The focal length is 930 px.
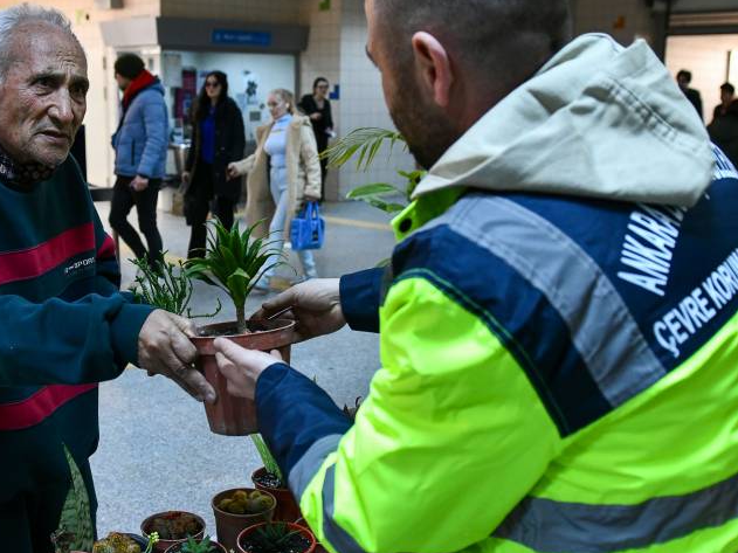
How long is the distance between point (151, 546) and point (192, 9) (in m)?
10.6

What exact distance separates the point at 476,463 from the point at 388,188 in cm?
202

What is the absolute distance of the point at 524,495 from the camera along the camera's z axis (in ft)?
2.92

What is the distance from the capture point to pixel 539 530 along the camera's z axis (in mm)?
901

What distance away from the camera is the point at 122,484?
339cm

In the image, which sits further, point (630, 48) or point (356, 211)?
point (356, 211)

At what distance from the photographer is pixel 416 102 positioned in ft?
3.23

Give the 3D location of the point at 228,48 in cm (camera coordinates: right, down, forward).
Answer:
(-176, -287, 1152)

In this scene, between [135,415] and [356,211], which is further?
[356,211]

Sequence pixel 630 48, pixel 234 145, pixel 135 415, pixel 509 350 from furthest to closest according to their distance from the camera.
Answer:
pixel 234 145, pixel 135 415, pixel 630 48, pixel 509 350

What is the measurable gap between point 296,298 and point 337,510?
0.70 m

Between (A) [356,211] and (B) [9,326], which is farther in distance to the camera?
(A) [356,211]

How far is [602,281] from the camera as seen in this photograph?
855 mm

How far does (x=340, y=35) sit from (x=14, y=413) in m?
11.2

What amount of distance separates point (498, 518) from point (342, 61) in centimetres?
1182

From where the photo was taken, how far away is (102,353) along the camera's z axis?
131cm

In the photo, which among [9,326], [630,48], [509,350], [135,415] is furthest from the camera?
[135,415]

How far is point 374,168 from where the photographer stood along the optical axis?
13438 mm

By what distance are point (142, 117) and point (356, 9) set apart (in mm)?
6893

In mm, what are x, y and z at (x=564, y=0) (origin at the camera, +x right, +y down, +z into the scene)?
(197, -280, 966)

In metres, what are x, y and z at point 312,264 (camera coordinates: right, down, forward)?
(-0.42, -0.09, 6.88)

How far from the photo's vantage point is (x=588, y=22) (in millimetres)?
16514

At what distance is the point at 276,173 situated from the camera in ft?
22.1
